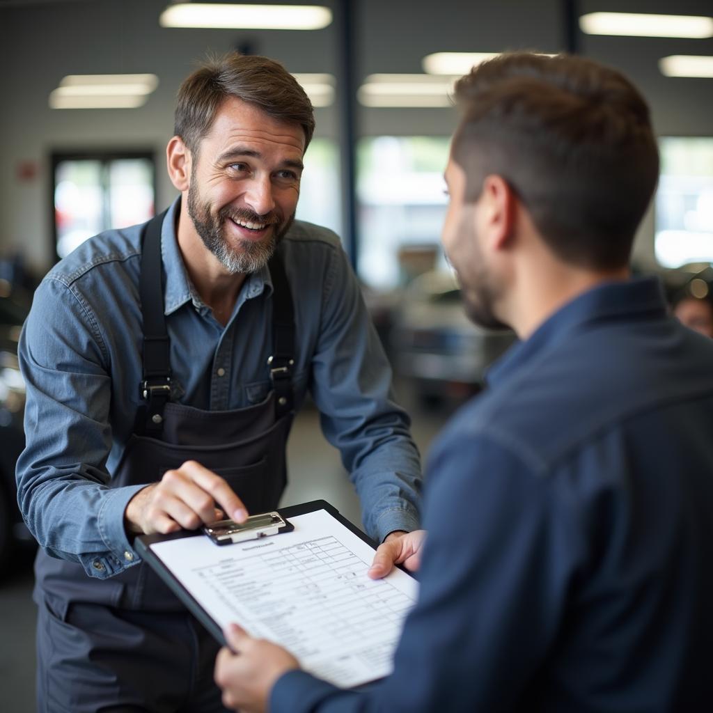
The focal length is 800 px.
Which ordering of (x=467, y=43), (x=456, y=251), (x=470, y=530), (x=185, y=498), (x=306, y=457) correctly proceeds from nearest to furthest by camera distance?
1. (x=470, y=530)
2. (x=456, y=251)
3. (x=185, y=498)
4. (x=306, y=457)
5. (x=467, y=43)

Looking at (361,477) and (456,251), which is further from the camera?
(361,477)

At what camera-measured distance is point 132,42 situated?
11977 millimetres

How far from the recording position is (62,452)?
1487 millimetres

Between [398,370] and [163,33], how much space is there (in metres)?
7.55

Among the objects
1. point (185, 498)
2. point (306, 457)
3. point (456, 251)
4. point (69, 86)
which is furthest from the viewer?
point (69, 86)

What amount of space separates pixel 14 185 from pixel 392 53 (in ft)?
21.6

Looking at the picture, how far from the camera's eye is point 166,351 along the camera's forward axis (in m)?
1.65

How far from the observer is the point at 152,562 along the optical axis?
1187 mm

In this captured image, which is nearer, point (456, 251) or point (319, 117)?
point (456, 251)

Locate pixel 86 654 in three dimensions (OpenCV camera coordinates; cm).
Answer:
(-54, 59, 160)

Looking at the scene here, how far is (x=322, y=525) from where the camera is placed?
135 centimetres

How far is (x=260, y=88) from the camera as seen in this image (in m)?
1.67

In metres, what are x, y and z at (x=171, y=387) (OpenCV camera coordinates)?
(-0.39, 0.07, 1.70)

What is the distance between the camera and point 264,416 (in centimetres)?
181

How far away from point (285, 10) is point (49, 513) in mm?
9682

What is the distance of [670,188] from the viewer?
10852mm

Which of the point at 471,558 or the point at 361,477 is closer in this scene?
the point at 471,558

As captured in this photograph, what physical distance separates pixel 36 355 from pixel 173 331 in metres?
0.29

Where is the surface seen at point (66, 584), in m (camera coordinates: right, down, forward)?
(-0.61, 0.48, 1.67)

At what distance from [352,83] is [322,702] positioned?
28.4 feet

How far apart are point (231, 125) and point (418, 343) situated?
4.95 metres

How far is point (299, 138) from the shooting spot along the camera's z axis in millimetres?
1740
